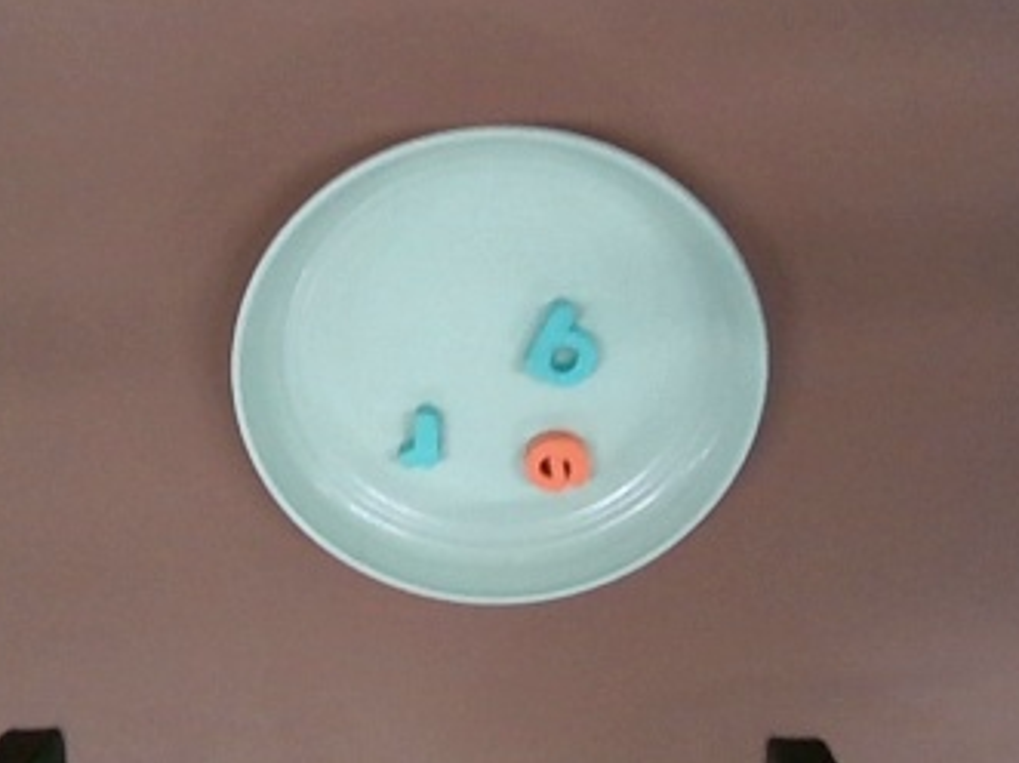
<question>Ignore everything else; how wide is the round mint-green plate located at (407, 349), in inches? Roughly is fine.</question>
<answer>8 inches.</answer>
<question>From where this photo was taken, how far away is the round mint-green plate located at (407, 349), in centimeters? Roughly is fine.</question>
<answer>46 centimeters.</answer>
